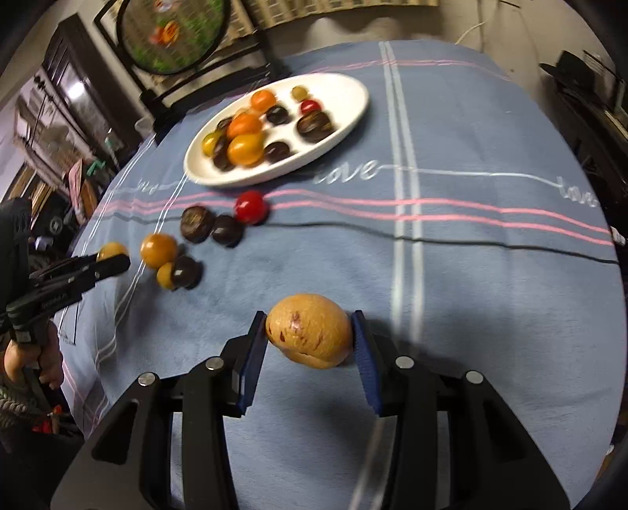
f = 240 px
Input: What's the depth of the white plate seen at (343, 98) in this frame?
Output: I'd estimate 27.5 cm.
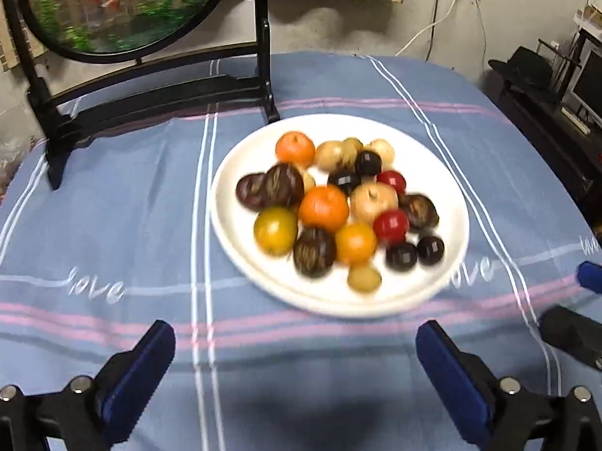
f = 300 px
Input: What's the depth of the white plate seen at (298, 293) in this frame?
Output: I'd estimate 22.5 cm.
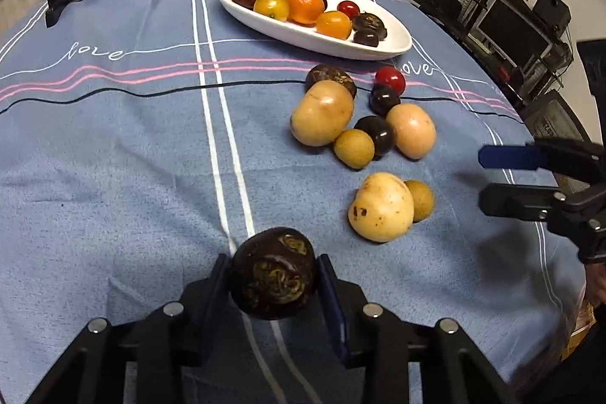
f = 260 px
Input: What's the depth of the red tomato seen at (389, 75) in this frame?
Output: I'd estimate 21.0 cm.
